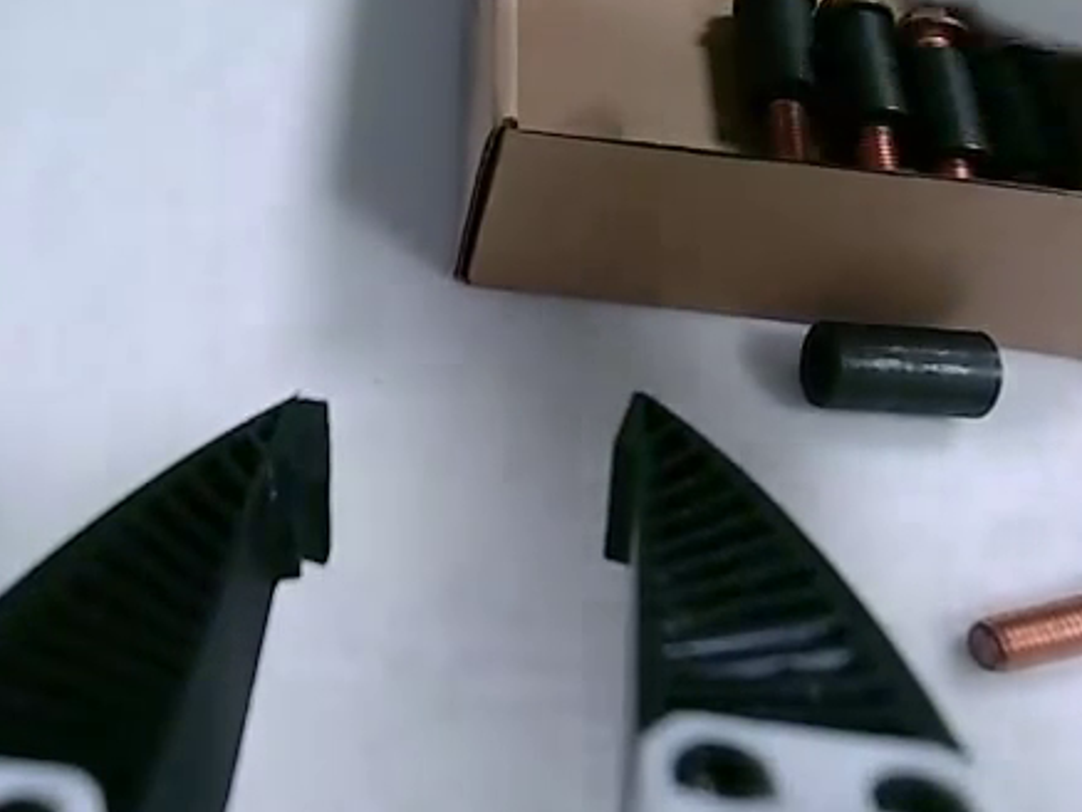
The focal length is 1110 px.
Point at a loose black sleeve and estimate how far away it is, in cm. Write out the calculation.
Location: (900, 370)
Edges: (897, 415), (904, 329)
Apparent size = √((904 − 897)² + (415 − 329)²) = 86 px
Physical size ≈ 1.8 cm
Depth = focal length × physical size / apparent size = 1110 × 1.8 / 86 = 23.2 cm
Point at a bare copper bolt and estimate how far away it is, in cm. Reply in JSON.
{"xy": [1078, 625], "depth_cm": 20.8}
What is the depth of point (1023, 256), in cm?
22.9
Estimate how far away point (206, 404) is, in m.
0.226
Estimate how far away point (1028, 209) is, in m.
0.217
